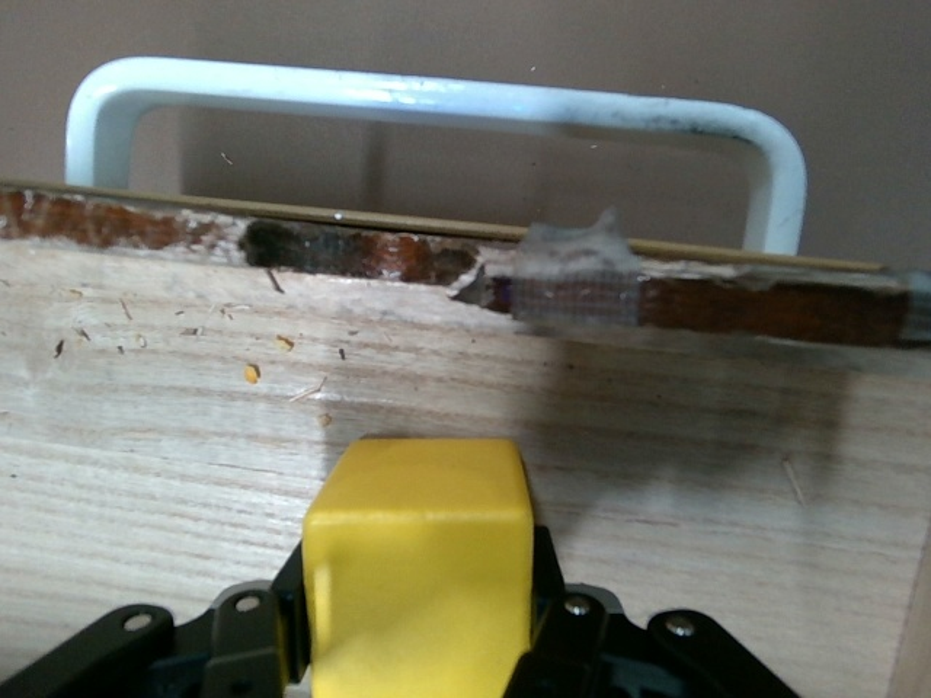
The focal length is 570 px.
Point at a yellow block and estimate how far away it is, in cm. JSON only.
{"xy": [418, 527], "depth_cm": 12.9}
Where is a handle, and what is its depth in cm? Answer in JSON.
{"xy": [124, 87], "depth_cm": 12.6}
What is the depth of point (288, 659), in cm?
12.0
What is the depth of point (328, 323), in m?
0.163
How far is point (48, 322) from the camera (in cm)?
17.0
